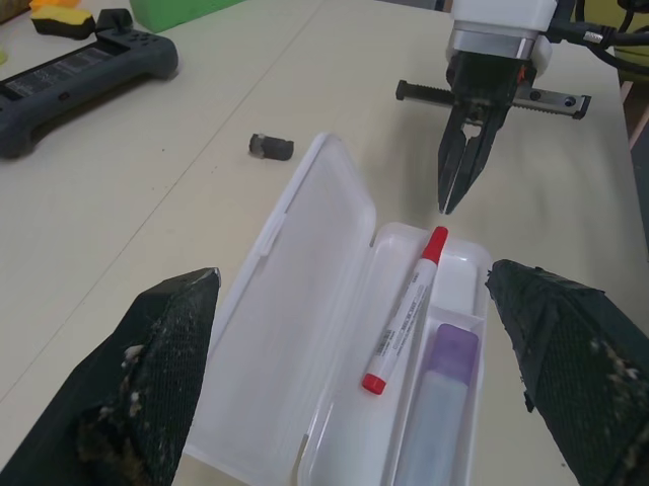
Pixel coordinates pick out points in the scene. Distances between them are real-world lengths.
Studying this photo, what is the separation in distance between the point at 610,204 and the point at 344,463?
313 mm

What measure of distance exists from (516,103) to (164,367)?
256 millimetres

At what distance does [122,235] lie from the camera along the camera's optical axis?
0.320m

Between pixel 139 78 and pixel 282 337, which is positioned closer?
pixel 282 337

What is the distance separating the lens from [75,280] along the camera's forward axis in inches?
11.60

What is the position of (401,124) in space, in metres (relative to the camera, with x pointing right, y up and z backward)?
(0.077, 0.125, -0.404)

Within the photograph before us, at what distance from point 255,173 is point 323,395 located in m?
0.207

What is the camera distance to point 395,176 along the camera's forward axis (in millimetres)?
357

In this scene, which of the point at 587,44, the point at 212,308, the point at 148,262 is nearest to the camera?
the point at 212,308

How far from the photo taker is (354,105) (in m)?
0.423

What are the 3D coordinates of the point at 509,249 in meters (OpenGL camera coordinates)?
(0.145, -0.002, -0.312)

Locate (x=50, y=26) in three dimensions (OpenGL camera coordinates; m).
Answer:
(-0.350, 0.282, -0.503)

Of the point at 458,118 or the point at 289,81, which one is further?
the point at 289,81

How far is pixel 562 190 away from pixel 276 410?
1.011 ft

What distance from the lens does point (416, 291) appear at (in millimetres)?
264

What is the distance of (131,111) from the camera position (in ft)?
1.365

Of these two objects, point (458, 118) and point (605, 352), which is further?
point (458, 118)

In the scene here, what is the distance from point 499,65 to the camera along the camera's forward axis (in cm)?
22.8

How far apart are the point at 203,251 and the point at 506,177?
0.271 m

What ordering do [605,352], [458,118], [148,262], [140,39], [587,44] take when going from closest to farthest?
[605,352] < [587,44] < [458,118] < [148,262] < [140,39]

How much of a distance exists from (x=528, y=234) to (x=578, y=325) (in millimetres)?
279

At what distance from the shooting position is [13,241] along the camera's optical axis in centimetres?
31.5

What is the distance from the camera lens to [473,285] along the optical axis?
28.9 cm
